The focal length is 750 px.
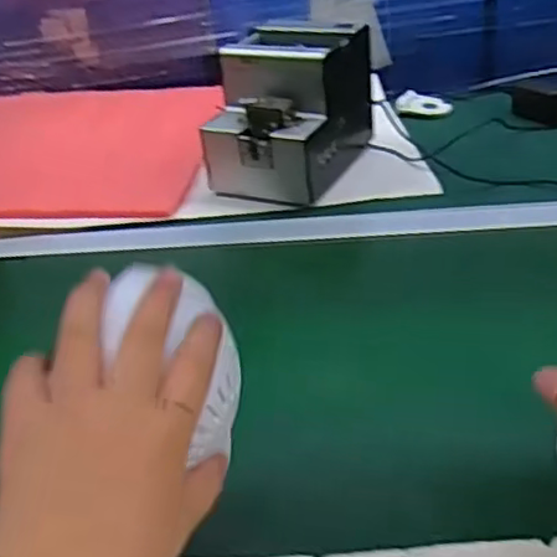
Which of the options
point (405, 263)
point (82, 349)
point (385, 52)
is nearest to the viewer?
point (82, 349)

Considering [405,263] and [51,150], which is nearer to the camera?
[405,263]

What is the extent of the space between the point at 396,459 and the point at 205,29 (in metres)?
0.667

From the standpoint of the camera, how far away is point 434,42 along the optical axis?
1.116 metres

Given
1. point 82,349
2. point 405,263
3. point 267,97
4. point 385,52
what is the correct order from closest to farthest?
point 82,349
point 267,97
point 405,263
point 385,52

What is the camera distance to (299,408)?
1001mm

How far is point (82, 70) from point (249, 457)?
0.615m

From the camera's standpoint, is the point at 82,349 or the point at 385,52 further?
the point at 385,52

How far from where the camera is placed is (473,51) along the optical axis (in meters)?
1.095

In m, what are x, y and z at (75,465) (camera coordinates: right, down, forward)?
(-0.076, 0.070, 0.285)

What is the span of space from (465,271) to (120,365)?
2.233ft

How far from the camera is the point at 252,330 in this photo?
3.249 feet

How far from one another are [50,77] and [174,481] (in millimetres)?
965

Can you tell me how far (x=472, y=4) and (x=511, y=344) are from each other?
0.509 meters

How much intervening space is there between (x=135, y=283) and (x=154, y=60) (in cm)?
84.5

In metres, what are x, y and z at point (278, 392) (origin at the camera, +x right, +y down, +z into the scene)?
(0.000, 0.151, 1.002)

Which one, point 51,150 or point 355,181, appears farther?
point 51,150

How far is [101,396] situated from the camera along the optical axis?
300mm

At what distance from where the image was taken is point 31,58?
112.6 centimetres

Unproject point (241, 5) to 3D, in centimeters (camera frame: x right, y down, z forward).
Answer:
(-5.4, -39.9, 108.5)

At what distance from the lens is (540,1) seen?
1.073 metres

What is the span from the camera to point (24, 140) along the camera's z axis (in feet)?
3.694

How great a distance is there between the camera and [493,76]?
112.0cm
